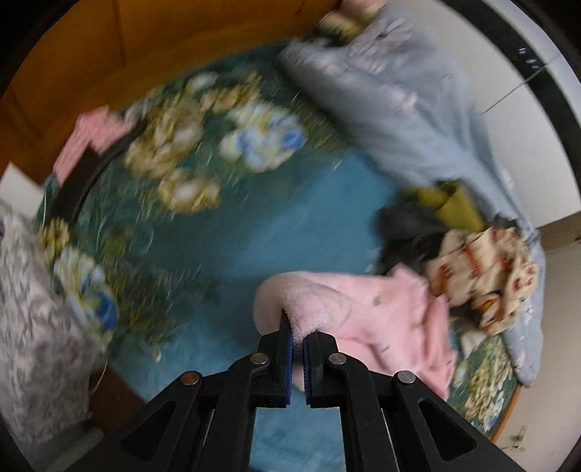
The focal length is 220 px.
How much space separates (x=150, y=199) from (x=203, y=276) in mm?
186

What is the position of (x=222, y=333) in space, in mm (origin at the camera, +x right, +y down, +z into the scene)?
(-114, 153, 348)

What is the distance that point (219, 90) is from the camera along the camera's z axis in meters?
0.462

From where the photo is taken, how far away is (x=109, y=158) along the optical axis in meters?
0.340

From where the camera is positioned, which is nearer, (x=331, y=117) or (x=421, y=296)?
(x=421, y=296)

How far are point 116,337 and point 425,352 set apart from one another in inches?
23.30

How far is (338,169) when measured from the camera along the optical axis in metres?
0.475

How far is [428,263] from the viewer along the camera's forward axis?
0.402 metres

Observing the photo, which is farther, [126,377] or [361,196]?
[361,196]

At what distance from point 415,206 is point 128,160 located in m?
0.622

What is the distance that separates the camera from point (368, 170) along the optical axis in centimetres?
49.1

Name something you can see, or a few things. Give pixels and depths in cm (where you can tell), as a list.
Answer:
- grey-blue quilt [399,98]
- bed [254,225]: 41.2 cm
- pink fleece garment [378,312]

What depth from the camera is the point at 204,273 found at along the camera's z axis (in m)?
0.369

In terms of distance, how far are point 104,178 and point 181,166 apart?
0.185 metres

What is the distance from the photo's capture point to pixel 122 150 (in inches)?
14.17

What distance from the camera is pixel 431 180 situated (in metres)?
0.481

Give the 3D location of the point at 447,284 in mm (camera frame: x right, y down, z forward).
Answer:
(336, 86, 381)
